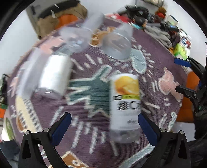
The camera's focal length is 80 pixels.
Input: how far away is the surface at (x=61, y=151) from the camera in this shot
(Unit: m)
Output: 0.140 meters
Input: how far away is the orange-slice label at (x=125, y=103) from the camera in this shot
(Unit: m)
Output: 0.131 meters
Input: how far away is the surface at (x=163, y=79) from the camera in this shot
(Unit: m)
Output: 0.219 meters
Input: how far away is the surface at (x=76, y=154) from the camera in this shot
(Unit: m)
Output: 0.142 meters
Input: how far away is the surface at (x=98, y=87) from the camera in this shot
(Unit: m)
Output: 0.203 meters
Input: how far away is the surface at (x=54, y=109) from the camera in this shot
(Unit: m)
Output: 0.178 meters
